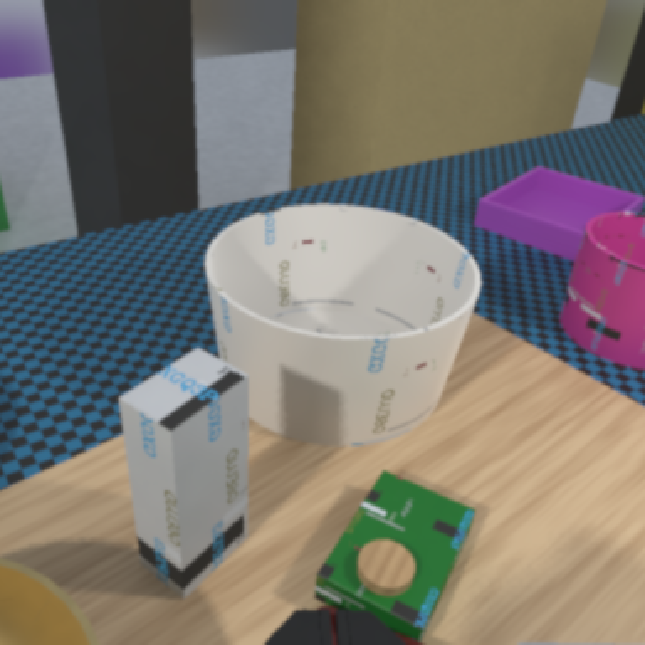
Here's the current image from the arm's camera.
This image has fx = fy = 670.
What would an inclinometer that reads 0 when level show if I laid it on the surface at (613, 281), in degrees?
about 90°
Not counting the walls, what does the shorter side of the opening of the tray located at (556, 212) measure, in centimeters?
about 10.6 cm
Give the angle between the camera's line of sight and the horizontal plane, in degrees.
about 34°
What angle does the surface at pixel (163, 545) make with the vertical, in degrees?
about 0°
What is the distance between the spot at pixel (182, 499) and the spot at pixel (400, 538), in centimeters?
about 11.5 cm
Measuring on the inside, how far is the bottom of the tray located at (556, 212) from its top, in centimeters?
about 2.3 cm
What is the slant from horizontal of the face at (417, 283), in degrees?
about 84°
